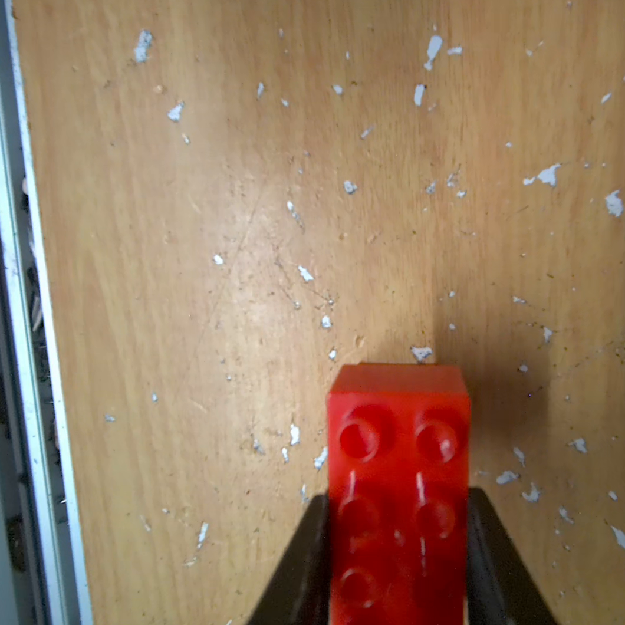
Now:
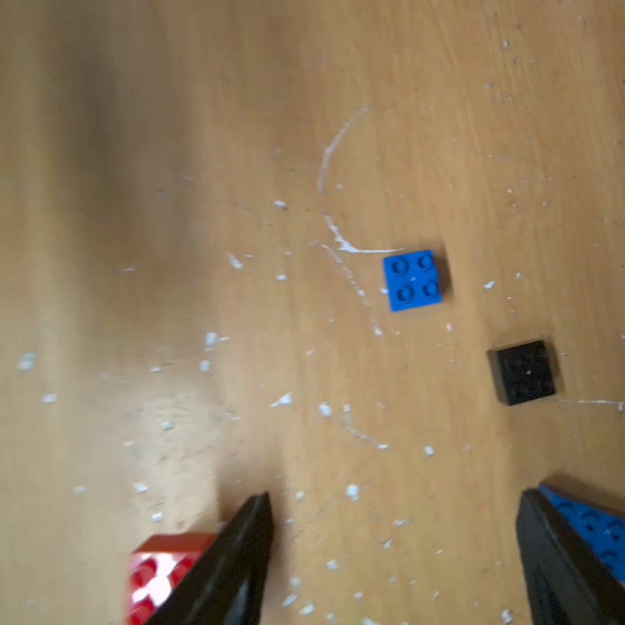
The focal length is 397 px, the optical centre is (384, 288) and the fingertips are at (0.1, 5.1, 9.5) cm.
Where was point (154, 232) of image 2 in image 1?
out of view
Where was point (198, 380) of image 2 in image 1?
[406, 120]
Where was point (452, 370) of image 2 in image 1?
out of view
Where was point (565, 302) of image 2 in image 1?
out of view
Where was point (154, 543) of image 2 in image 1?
[345, 375]
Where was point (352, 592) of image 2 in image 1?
[603, 490]
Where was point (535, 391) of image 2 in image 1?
out of view
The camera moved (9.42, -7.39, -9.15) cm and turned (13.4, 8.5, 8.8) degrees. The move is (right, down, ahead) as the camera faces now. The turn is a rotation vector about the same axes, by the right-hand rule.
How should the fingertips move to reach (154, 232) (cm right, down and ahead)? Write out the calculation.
In image 1: out of view, so can't triangulate
Estimated depth: about 25.3 cm
Right of the camera: about -14.7 cm
Down from the camera: about -3.3 cm
From the fingertips = (right, down, depth) - fingertips = (-14.7, -3.3, 25.3) - (0.1, 5.1, 9.5) = (-14.8, -8.4, 15.8) cm
Between the fingers? no
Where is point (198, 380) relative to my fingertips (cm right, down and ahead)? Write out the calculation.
In image 1: (406, 120)
Lens distortion: small, but non-square pixels can throw off triangulation
Estimated depth: about 24.4 cm
Right of the camera: about -11.4 cm
Down from the camera: about 5.3 cm
From the fingertips = (right, down, depth) - fingertips = (-11.4, 5.3, 24.4) - (0.1, 5.1, 9.5) = (-11.5, 0.2, 14.9) cm
Between the fingers? no
